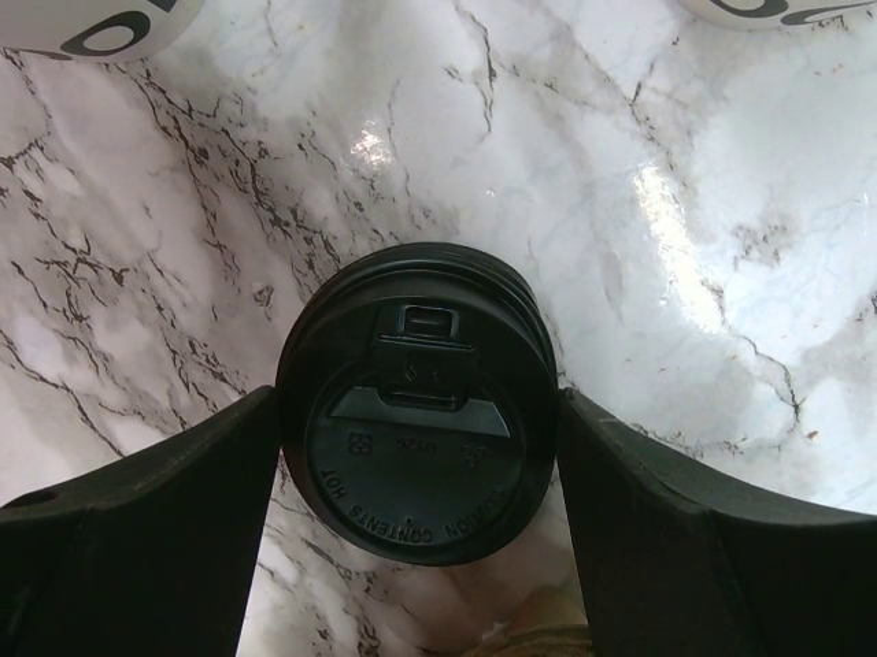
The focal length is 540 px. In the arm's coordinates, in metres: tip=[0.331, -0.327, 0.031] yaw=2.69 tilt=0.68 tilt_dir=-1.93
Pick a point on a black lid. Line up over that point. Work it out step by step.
Black lid: pixel (418, 372)
Going straight down, the gripper lands at: (419, 402)
Offset right in the image ≈ 0.001 m
Offset up in the image ≈ 0.012 m
Image right, in the arm's axes = (cos(yaw), sin(yaw)) = (cos(2.69), sin(2.69)) = (-0.900, 0.436)
Image up, in the arm's axes = (-sin(yaw), cos(yaw)) = (-0.436, -0.900)
Move = offset right × image right + offset up × image up = 0.001 × (-0.900, 0.436) + 0.012 × (-0.436, -0.900) = (-0.006, -0.010) m
Goal = tip + move = (0.331, -0.327) + (-0.006, -0.010) = (0.325, -0.337) m
Length of the move = √((-0.006)² + (-0.010)²) = 0.012 m
Lined up already (within 0.02 m)? 0.012 < 0.02, so yes
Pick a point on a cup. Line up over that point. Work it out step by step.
Cup: pixel (99, 30)
Going straight down, the gripper lands at: (419, 402)
Offset right in the image ≈ -0.066 m
Offset up in the image ≈ 0.089 m
Image right, in the arm's axes = (cos(yaw), sin(yaw)) = (cos(2.69), sin(2.69)) = (-0.900, 0.436)
Image up, in the arm's axes = (-sin(yaw), cos(yaw)) = (-0.436, -0.900)
Move = offset right × image right + offset up × image up = -0.066 × (-0.900, 0.436) + 0.089 × (-0.436, -0.900) = (0.021, -0.109) m
Goal = tip + move = (0.331, -0.327) + (0.021, -0.109) = (0.352, -0.436) m
Length of the move = √(0.021² + (-0.109)²) = 0.111 m
Lined up already (within 0.02 m)? 0.111 ≥ 0.02, so no
